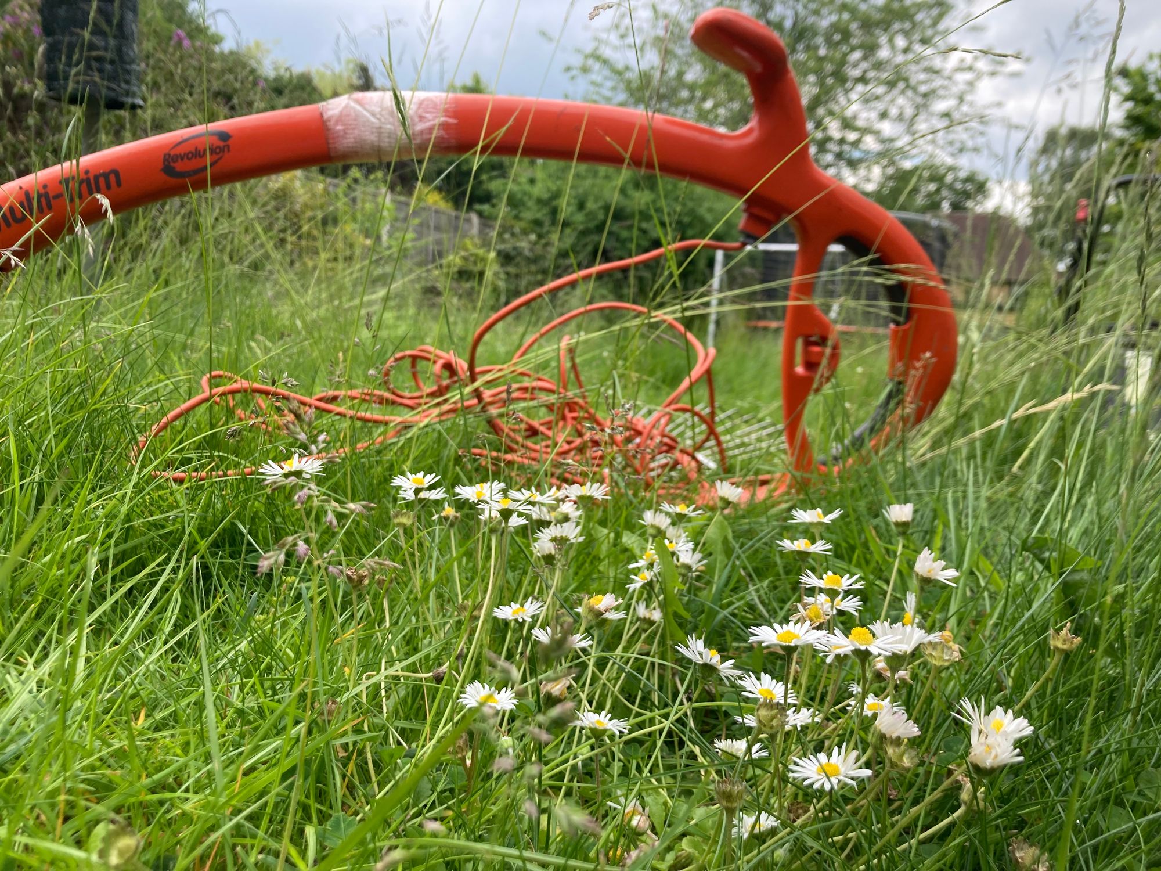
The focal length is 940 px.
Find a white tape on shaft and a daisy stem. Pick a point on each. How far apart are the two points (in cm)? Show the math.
White tape on shaft: at (383, 125), depth ≈ 54.0 cm
Daisy stem: at (891, 578), depth ≈ 31.7 cm
Gap across the image ≈ 31.4 cm
Depth gap = 54.0 − 31.7 = 22.3 cm
Total distance = √(gap across the image² + depth gap²) = √(31.4² + 22.3²) = 38.5 cm
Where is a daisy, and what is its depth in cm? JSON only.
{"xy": [855, 643], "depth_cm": 26.4}
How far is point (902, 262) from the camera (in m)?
0.616
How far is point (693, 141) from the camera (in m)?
0.570
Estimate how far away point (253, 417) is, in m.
0.438
